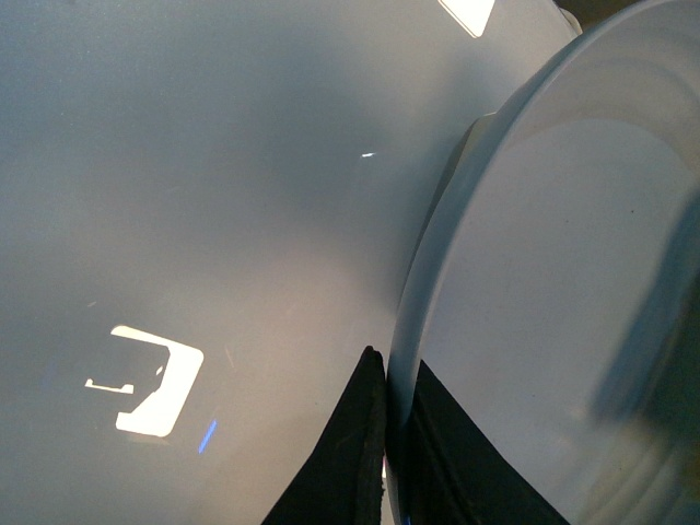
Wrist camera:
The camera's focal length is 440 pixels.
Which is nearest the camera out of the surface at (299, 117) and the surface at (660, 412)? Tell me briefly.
Looks like the surface at (660, 412).
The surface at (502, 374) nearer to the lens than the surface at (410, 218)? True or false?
true
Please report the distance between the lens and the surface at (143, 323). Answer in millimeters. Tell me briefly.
306 mm.
